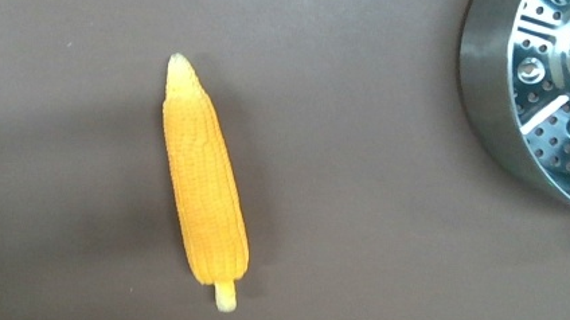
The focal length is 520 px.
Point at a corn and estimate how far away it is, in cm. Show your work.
Location: (205, 186)
Edge pixels: (178, 53), (229, 312)
Size in pixels = √((229 − 178)² + (312 − 53)²) = 264 px
True size ≈ 20.9 cm
Depth = focal length × true size ÷ size in pixels = 520 × 20.9 ÷ 264 = 41.2 cm
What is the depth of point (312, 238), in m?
0.43
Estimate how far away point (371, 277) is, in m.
0.44
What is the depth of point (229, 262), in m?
0.40
